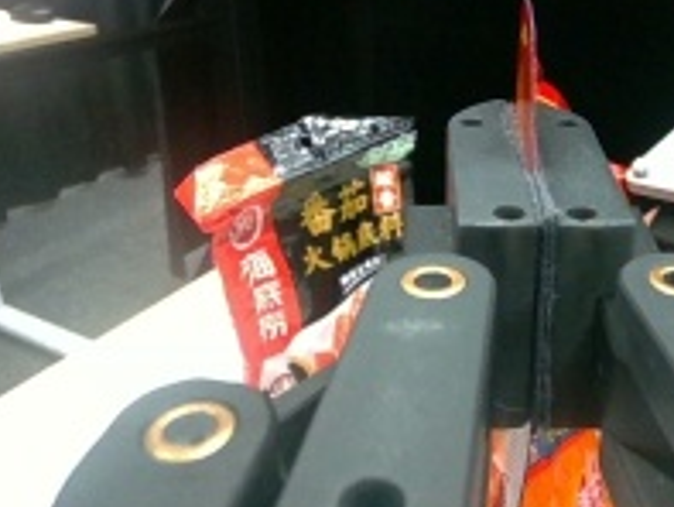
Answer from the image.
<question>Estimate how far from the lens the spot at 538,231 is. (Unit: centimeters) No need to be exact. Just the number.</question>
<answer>9</answer>
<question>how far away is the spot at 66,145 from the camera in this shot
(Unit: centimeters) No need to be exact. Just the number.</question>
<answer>258</answer>
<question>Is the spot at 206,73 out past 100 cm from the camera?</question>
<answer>yes</answer>
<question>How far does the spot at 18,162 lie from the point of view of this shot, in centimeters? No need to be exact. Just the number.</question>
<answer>247</answer>
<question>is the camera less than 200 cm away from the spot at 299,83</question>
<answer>yes</answer>
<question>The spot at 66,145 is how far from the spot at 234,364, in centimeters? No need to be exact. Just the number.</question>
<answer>218</answer>
